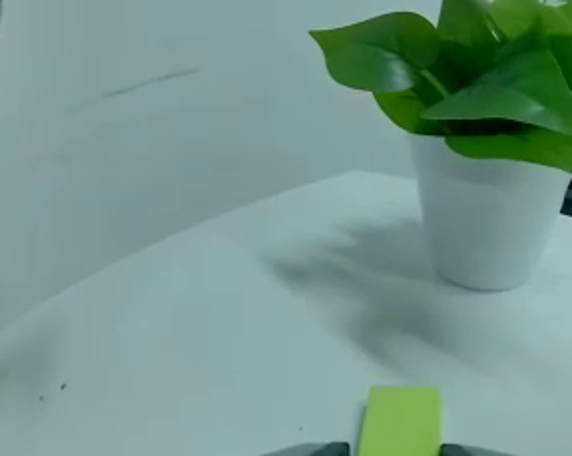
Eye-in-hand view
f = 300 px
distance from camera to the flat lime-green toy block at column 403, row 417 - 9.4 centimetres
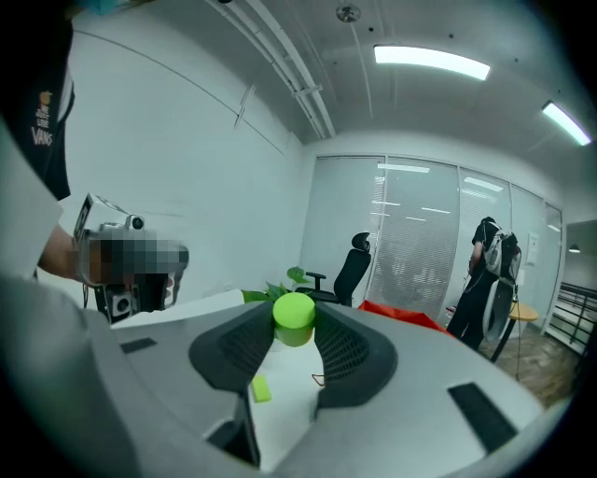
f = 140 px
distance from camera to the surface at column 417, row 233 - 148.4 centimetres
